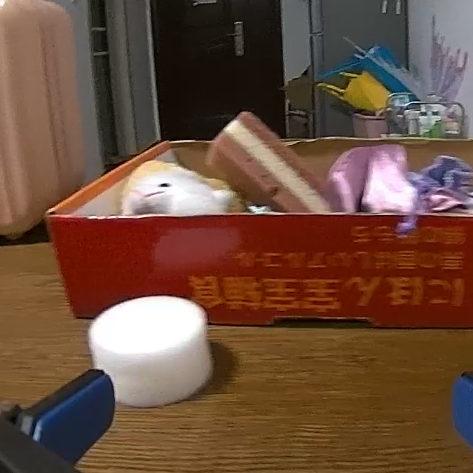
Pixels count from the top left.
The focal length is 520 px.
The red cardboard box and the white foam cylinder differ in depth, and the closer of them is the white foam cylinder.
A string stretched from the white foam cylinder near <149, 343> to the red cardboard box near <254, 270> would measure 78 millimeters.
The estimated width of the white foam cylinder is 57 millimeters.
